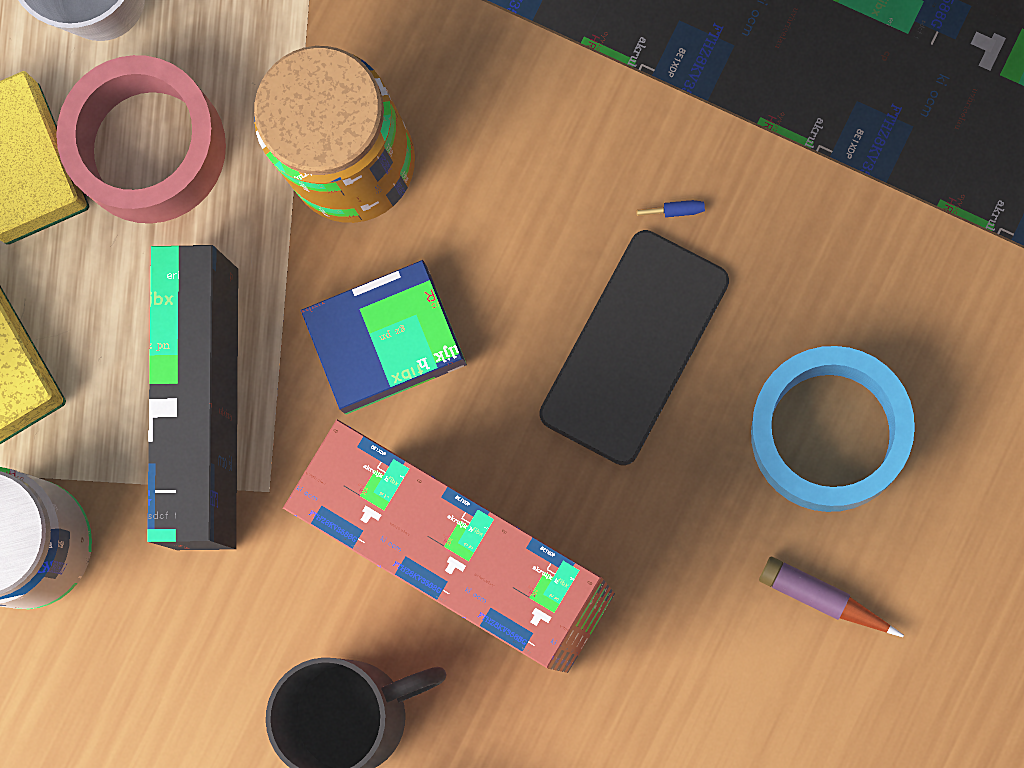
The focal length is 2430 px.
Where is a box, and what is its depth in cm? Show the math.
Location: (383, 337)
Edges: (321, 362), (445, 312)
Size in the image = √((445 - 321)² + (362 - 312)²) = 134 px
Actual size ≈ 8.5 cm
Distance from the camera = focal length × actual size / size in the image = 2430 × 8.5 / 134 = 154.1 cm
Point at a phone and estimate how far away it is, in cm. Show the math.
Location: (634, 347)
Edges: (582, 444), (686, 249)
Size in the image = √((686 - 582)² + (444 - 249)²) = 221 px
Actual size ≈ 14.3 cm
Distance from the camera = focal length × actual size / size in the image = 2430 × 14.3 / 221 = 157.2 cm
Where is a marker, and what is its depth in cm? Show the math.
Location: (820, 595)
Edges: (764, 568), (902, 635)
Size in the image = √((902 - 764)² + (635 - 568)²) = 153 px
Actual size ≈ 9.6 cm
Distance from the camera = focal length × actual size / size in the image = 2430 × 9.6 / 153 = 152.5 cm
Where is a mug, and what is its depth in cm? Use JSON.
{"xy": [341, 713], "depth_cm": 153.9}
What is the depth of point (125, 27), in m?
1.598
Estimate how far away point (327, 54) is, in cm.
144.6
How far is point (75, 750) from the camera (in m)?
1.554
